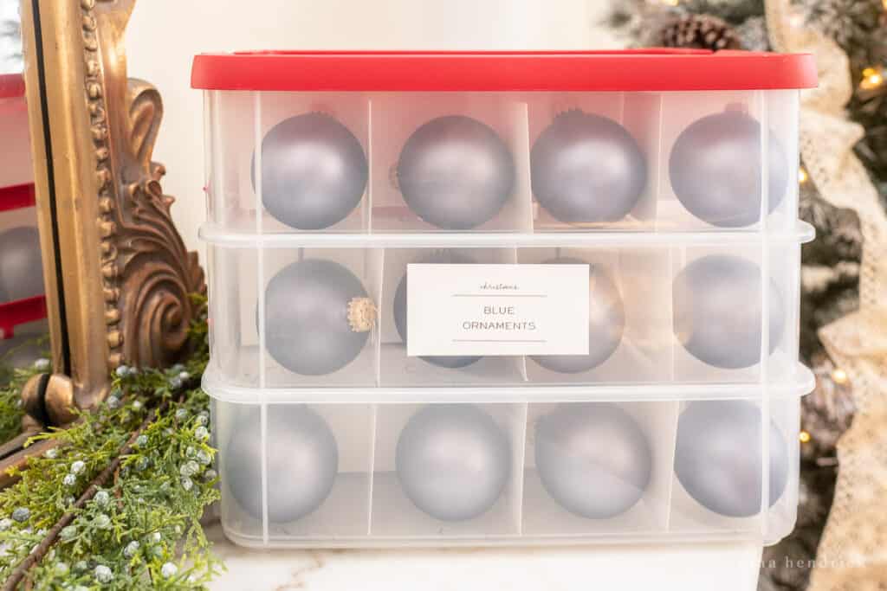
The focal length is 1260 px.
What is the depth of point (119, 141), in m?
0.816
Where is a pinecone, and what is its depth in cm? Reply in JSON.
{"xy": [700, 33], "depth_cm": 99.4}
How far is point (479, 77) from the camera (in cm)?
68.0
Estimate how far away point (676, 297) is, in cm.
71.5
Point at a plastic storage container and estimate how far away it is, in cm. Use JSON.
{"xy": [503, 293], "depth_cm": 70.5}
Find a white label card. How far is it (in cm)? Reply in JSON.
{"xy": [496, 310], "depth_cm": 70.5}
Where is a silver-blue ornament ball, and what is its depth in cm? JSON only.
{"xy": [728, 457], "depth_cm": 71.6}
